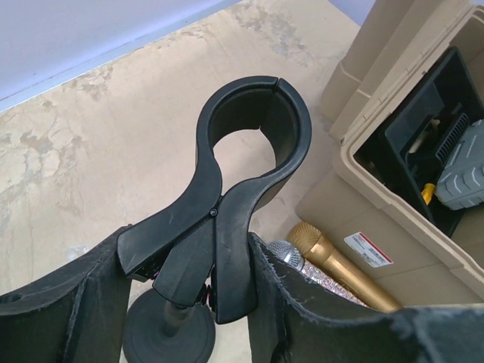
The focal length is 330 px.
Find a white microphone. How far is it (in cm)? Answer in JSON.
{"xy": [286, 249], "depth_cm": 41.7}
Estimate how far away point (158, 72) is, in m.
0.57
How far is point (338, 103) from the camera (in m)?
0.30
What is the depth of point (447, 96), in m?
0.58
